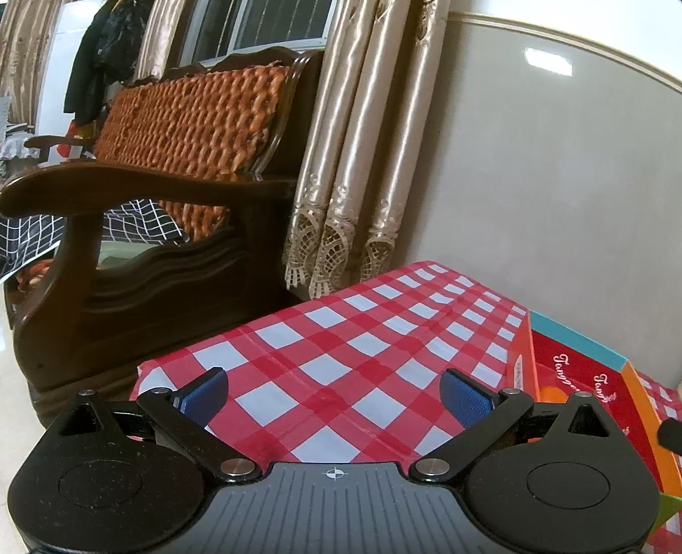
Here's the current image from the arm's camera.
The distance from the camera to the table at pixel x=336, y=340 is 30 centimeters.
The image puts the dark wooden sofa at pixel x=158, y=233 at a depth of 69 centimeters.
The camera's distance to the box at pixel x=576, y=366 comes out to 31 centimeters.
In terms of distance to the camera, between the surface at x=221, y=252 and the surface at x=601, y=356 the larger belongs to the surface at x=221, y=252.
